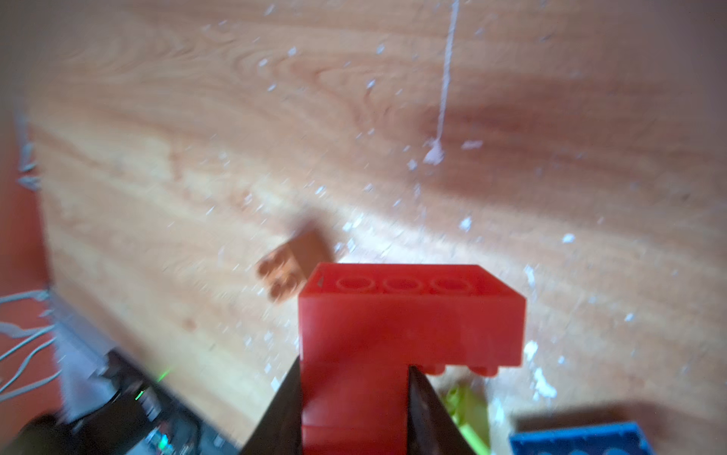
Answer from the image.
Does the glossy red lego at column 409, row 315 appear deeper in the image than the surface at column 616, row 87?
nope
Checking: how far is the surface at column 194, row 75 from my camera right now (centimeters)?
Maybe 22.2 cm.
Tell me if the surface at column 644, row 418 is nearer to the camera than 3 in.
nope
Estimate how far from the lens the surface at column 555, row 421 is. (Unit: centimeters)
Looks like 15.4 cm.
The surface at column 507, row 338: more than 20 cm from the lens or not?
nope
